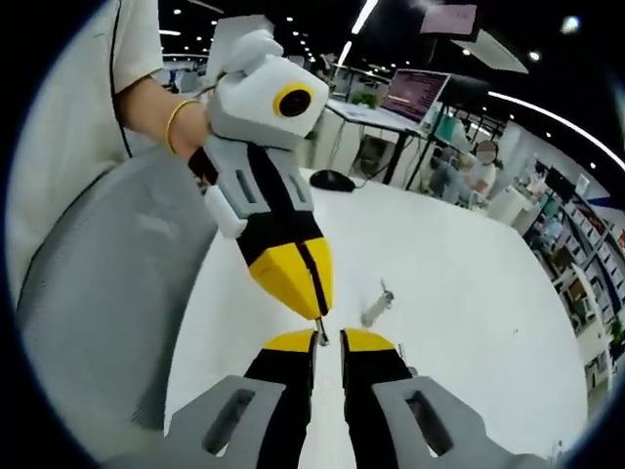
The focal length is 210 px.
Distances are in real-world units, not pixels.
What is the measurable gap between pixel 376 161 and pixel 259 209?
2.609 metres

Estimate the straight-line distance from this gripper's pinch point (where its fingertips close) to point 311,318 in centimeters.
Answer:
2.4

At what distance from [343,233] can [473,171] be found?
2.198 m

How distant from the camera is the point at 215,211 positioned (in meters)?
0.106

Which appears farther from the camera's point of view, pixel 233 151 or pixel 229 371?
pixel 229 371

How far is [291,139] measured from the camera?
0.480 feet

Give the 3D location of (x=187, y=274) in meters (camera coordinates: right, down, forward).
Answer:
(-0.184, 0.048, 0.236)

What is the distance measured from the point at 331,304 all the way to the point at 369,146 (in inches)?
101.82

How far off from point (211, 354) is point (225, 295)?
77 mm

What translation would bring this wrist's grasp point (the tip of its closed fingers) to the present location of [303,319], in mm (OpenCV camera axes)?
(-26, 33, 105)

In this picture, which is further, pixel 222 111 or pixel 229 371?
pixel 229 371

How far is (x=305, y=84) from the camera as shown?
0.103 meters

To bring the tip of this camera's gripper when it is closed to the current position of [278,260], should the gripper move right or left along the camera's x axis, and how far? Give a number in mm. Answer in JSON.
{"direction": "left", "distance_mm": 26}

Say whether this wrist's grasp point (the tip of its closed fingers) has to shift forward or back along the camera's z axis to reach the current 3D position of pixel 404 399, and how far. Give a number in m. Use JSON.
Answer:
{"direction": "back", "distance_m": 0.081}

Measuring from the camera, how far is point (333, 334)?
223 millimetres

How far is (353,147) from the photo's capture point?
5.992ft

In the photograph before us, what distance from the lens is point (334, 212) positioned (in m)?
0.408

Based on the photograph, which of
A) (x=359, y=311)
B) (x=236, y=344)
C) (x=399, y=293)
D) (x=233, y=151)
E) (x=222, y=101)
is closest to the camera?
(x=222, y=101)

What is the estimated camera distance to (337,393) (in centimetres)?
17.0

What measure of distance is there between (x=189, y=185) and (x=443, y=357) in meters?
0.441

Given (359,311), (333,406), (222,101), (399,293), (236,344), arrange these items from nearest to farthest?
1. (222,101)
2. (333,406)
3. (236,344)
4. (359,311)
5. (399,293)

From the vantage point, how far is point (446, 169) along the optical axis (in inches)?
76.29

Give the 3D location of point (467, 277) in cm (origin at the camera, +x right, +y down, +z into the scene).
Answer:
(30.3, 8.0, 35.1)

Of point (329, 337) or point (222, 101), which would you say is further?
point (329, 337)

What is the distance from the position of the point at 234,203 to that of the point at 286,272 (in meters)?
0.046

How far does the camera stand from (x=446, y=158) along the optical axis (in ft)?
7.757

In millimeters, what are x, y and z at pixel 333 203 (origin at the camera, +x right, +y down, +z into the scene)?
(24, -74, 434)
